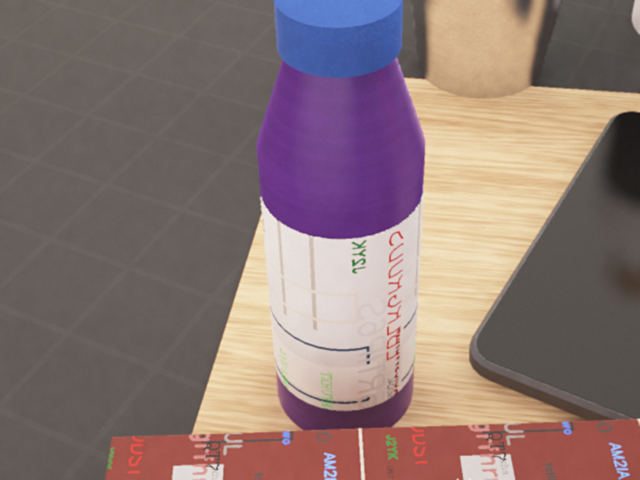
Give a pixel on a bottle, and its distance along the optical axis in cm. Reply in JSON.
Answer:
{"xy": [342, 214], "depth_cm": 25.3}

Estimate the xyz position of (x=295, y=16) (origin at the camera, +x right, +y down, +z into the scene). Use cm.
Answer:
(-0.5, -5.0, 23.0)

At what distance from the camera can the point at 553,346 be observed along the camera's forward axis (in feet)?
1.082

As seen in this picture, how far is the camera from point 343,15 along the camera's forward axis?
0.230m

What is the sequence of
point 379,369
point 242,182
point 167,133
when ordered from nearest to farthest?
1. point 379,369
2. point 242,182
3. point 167,133

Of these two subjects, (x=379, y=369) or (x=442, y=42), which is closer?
(x=379, y=369)

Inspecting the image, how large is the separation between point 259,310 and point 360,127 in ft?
0.423

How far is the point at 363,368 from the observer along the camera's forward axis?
0.292 metres

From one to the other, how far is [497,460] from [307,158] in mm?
88

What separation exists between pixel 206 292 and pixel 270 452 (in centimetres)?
11.7

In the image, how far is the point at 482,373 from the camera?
0.329 meters

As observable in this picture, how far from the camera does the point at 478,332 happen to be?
0.335 metres

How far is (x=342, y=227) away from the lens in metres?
0.256

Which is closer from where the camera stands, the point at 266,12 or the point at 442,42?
the point at 442,42

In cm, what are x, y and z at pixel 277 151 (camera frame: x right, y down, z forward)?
(-1.0, -2.2, 25.2)

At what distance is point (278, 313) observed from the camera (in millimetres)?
291

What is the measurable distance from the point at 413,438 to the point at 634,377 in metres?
0.096

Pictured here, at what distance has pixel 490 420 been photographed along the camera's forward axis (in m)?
0.319
